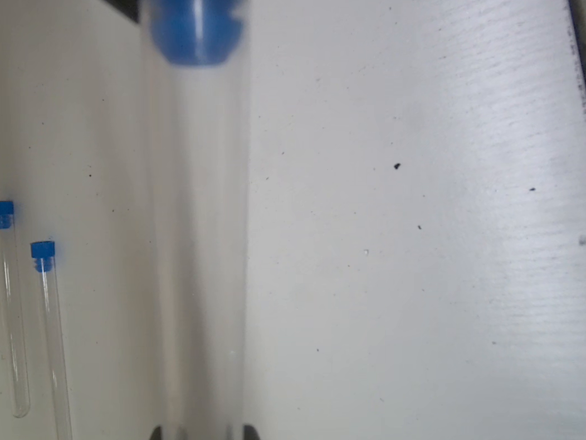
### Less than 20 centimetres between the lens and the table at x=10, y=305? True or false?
false

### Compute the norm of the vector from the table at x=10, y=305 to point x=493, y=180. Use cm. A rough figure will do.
I get 33 centimetres.

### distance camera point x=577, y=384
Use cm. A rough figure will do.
I'd say 20 centimetres.

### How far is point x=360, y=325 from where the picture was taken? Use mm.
Approximately 215 millimetres.

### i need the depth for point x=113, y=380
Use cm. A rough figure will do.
Its depth is about 24 centimetres.

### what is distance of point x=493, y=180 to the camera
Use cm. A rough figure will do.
Roughly 21 centimetres.

